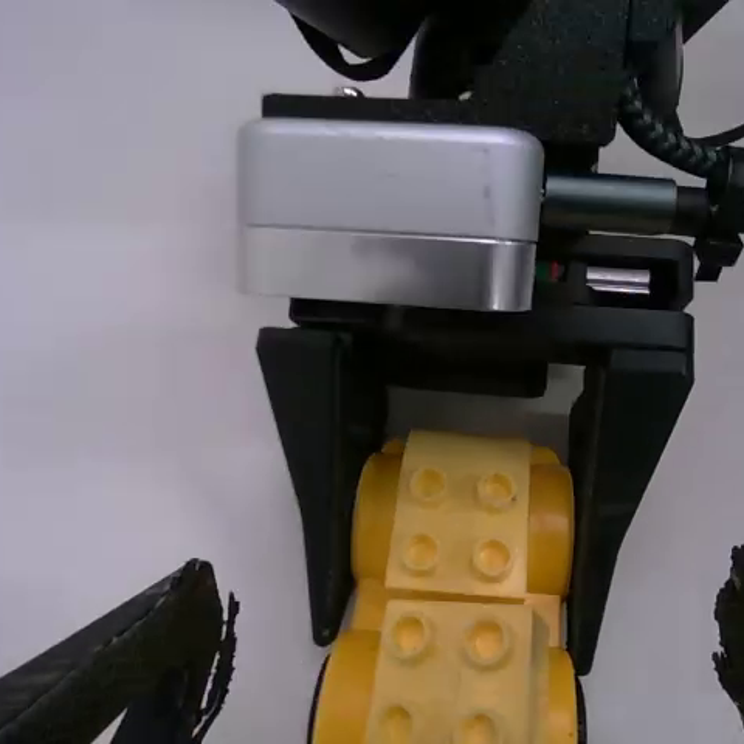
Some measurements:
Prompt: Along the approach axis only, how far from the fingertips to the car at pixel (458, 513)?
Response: The remaining forward travel before the fingers are even with the car at pixel (458, 513) is 4.5 cm.

